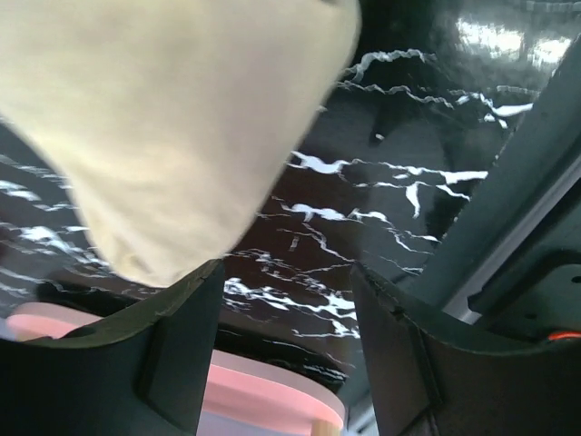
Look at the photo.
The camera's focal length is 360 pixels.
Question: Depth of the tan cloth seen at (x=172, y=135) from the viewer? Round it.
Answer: That's 0.18 meters.

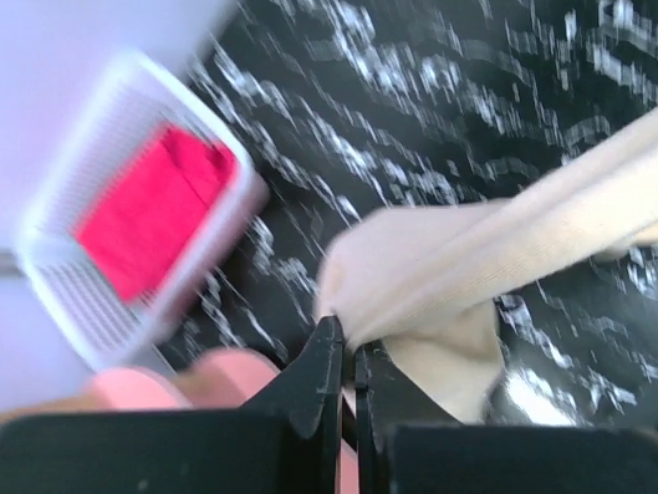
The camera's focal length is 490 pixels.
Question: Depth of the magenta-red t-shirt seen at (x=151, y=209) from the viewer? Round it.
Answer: That's 0.70 meters.

